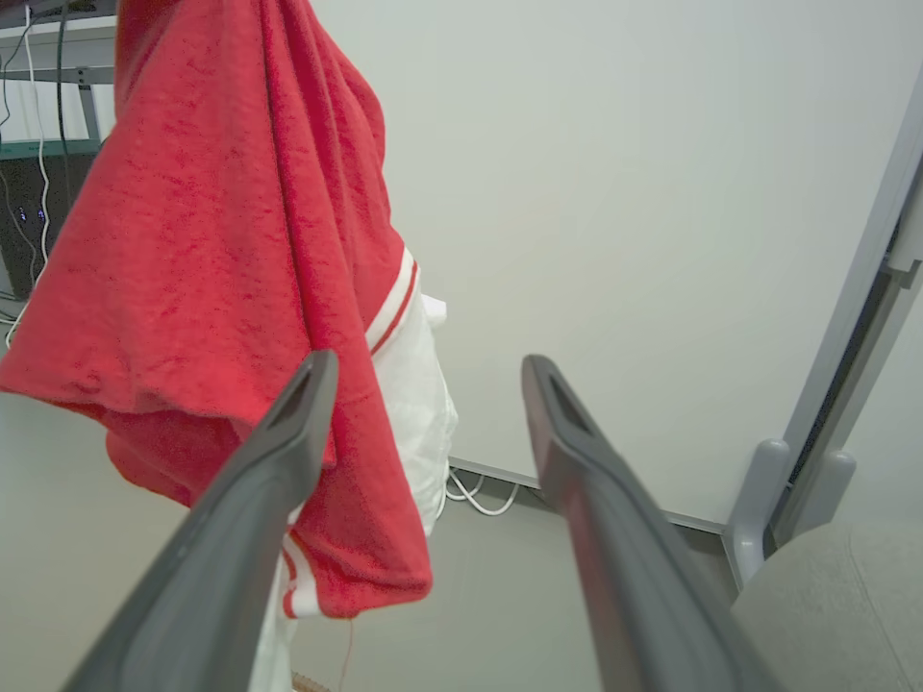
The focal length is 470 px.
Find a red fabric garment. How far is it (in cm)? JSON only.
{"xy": [233, 265], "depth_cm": 13.3}
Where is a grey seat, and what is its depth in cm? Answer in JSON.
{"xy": [886, 606], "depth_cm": 28.7}
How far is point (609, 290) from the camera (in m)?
0.620
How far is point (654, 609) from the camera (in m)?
0.055
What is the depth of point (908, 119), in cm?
45.3
